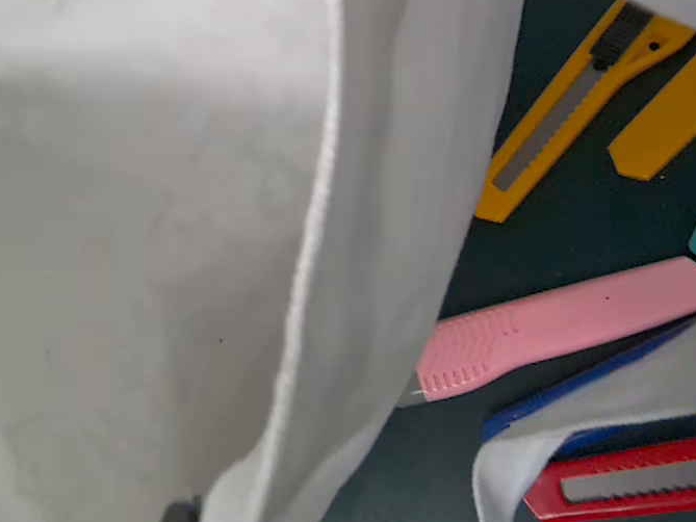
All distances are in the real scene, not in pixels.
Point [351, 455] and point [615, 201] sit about 31.7 cm from each other.
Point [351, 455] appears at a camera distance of 11.0 cm.
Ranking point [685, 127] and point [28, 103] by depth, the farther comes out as point [685, 127].
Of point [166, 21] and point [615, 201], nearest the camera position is point [166, 21].
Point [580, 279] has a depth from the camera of 39.2 cm.
